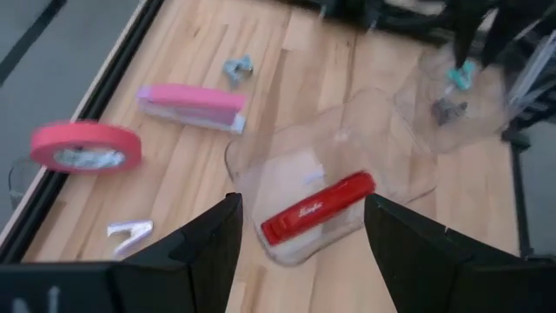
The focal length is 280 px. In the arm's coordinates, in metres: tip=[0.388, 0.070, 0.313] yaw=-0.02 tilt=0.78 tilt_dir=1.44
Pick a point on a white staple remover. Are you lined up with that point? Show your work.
White staple remover: pixel (142, 228)
Spot straight below the gripper: (263, 264)
Error right in the picture ≈ -0.168 m
Error up in the picture ≈ 0.044 m
Picture right, in the arm's axes = (cos(yaw), sin(yaw)) = (cos(-0.02), sin(-0.02)) = (1.000, -0.020)
Picture up, in the arm's axes = (-sin(yaw), cos(yaw)) = (0.020, 1.000)
Move = error right × picture right + error up × picture up = -0.168 × (1.000, -0.020) + 0.044 × (0.020, 1.000) = (-0.167, 0.047) m
Goal = tip + move = (0.388, 0.070) + (-0.167, 0.047) = (0.221, 0.117) m
Length of the move = √((-0.167)² + 0.047²) = 0.173 m
Lined up (within 0.02 m)? 0.173 ≥ 0.02, so no
